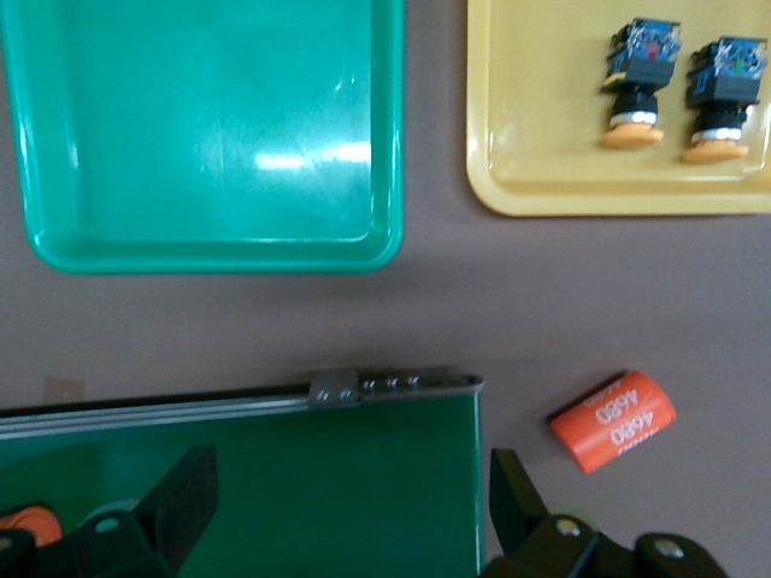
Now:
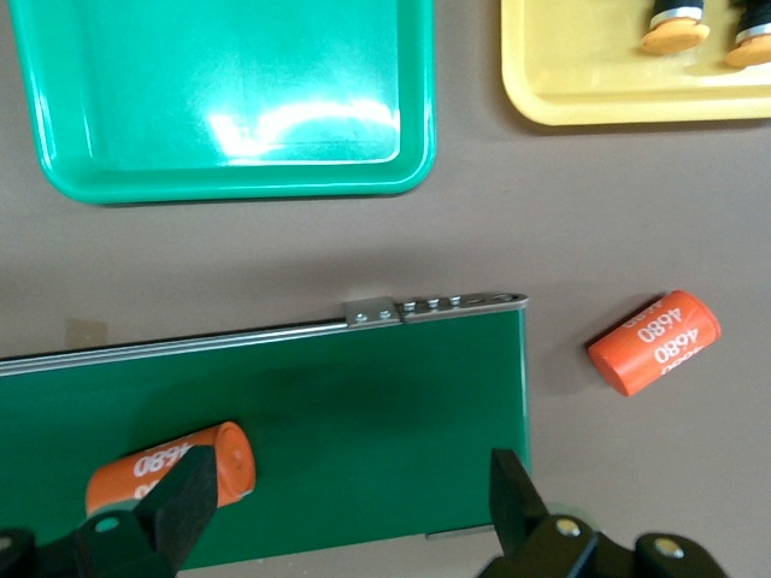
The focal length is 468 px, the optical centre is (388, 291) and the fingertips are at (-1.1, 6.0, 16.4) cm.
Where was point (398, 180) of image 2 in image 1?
[365, 260]
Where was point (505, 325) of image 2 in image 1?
[460, 410]
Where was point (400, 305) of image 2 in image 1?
[362, 381]
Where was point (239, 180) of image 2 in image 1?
[216, 255]
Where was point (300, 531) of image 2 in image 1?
out of view
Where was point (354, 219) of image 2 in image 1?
[325, 293]
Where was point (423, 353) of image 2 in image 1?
[380, 433]
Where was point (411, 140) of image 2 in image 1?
[379, 224]
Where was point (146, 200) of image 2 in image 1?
[125, 273]
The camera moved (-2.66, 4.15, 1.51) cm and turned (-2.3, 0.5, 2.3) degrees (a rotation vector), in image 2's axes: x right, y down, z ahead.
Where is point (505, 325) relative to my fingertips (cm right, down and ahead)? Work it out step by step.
Same point in image 1: (460, 410)
Lens distortion: small
Without the rotation = (460, 410) rotated by (2.3, -0.5, -2.3) degrees = (459, 387)
Disparity in y = 387 - 325 = 62 px
Pixels from centre = 387 - 291 = 96 px
Depth = (focal length * move down - pixels from centre * move ahead) / disparity = (468 * 4.15 - 96 * 1.51) / 62 = (1942.2 - 144.96) / 62 = 1797.24 / 62 = 29.0 cm
Right of the camera = (x - centre x) * depth / focal length = (505 - 388) * 29.0 / 468 = 7.2 cm
Down from the camera = (y - centre y) * depth / focal length = (325 - 291) * 29.0 / 468 = 2.1 cm
Offset = (right, down, depth) - fingertips = (7.2, 2.1, 29.0) - (-1.1, 6.0, 16.4) = (8.3, -3.9, 12.6) cm
Would closing now pinch that exact spot? no
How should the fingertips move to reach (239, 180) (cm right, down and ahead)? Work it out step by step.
Same point in image 1: (216, 255)
Lens distortion: small
Without the rotation = (216, 255) rotated by (2.3, -0.5, -2.3) degrees = (209, 243)
Disparity in y = 243 - 180 = 63 px
Pixels from centre = 243 - 291 = -48 px
Depth = (focal length * move down - pixels from centre * move ahead) / disparity = (468 * 4.15 - (-48) * 1.51) / 63 = (1942.2 - (-72.48)) / 63 = 2014.68 / 63 = 32.0 cm
Right of the camera = (x - centre x) * depth / focal length = (239 - 388) * 32.0 / 468 = -10.2 cm
Down from the camera = (y - centre y) * depth / focal length = (180 - 291) * 32.0 / 468 = -7.6 cm
Offset = (right, down, depth) - fingertips = (-10.2, -7.6, 32.0) - (-1.1, 6.0, 16.4) = (-9.1, -13.6, 15.6) cm
Would closing now pinch that exact spot? no
